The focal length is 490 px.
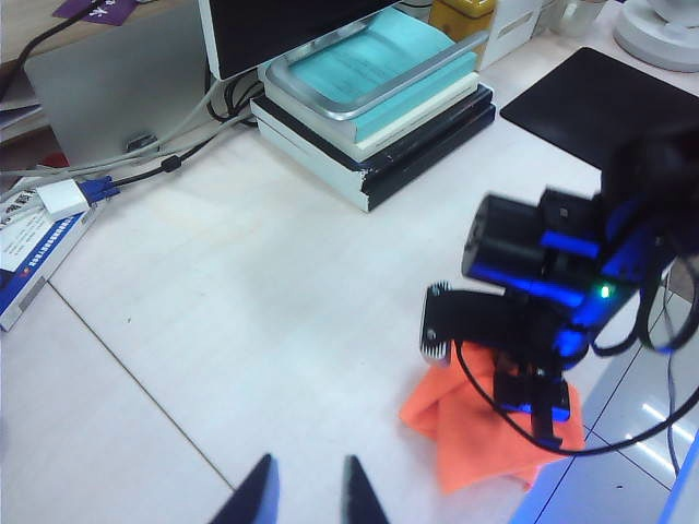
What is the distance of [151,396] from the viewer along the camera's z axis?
46.5 cm

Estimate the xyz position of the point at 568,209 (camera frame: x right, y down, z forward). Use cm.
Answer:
(13.2, -3.4, 31.4)

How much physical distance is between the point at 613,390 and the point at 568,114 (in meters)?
0.872

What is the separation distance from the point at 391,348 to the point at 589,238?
0.259 metres

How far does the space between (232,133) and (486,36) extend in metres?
0.402

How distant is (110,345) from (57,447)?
0.100m

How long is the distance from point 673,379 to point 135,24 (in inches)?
59.34

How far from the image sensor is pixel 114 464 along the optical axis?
423 millimetres

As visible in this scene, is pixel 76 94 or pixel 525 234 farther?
pixel 76 94

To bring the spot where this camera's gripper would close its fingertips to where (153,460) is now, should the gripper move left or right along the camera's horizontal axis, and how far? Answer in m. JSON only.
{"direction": "left", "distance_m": 0.167}

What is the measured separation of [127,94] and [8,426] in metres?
0.382

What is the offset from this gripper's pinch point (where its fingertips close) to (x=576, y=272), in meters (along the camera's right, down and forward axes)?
(0.145, -0.032, 0.217)

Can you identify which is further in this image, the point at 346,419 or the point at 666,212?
the point at 346,419

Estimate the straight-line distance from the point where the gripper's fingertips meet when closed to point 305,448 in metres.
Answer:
0.374

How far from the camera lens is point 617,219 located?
27.8 centimetres

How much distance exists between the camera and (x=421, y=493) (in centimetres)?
42.9

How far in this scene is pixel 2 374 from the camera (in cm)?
46.2

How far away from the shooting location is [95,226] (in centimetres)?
58.0

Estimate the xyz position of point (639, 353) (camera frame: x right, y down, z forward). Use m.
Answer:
(0.801, 0.257, 1.423)

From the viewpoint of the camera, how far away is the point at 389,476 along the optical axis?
436 millimetres

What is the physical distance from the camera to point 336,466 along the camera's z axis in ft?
1.433

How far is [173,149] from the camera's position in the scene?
64.4 cm

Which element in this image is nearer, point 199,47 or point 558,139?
point 199,47

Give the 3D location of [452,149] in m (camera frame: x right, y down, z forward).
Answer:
(0.135, -0.165, 0.714)

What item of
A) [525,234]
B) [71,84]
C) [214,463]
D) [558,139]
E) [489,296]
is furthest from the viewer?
[558,139]

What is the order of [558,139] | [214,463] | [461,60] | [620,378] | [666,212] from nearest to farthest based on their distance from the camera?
[666,212]
[214,463]
[461,60]
[558,139]
[620,378]

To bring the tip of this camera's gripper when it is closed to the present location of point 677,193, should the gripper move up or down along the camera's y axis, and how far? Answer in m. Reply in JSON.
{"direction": "up", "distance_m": 0.073}
